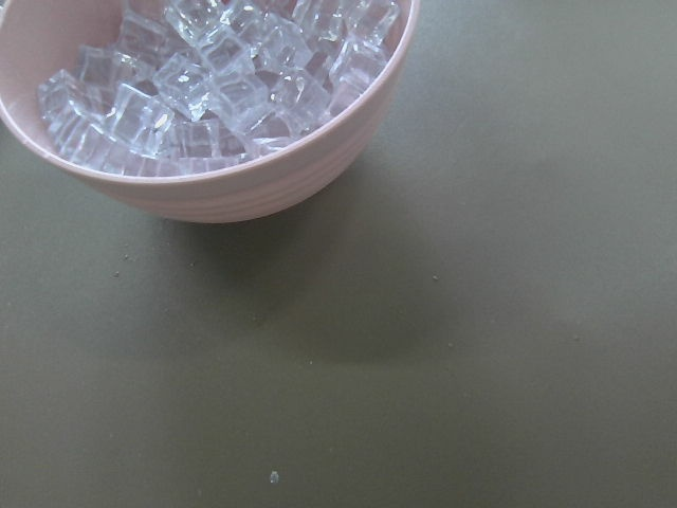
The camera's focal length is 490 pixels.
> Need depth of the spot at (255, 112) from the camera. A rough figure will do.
Its depth is about 24 cm.
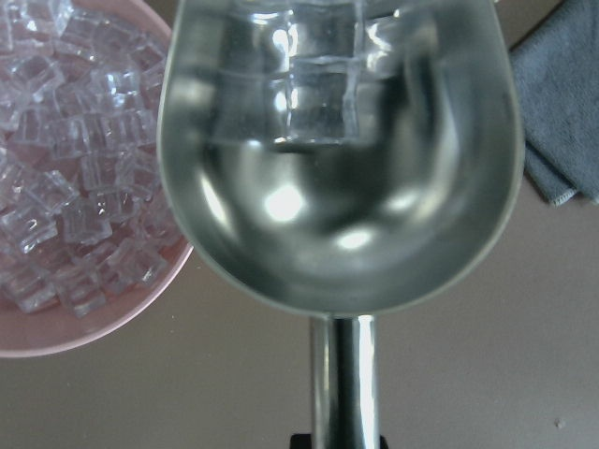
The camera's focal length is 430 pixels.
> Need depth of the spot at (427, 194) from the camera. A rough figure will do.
Its depth is about 13 cm.
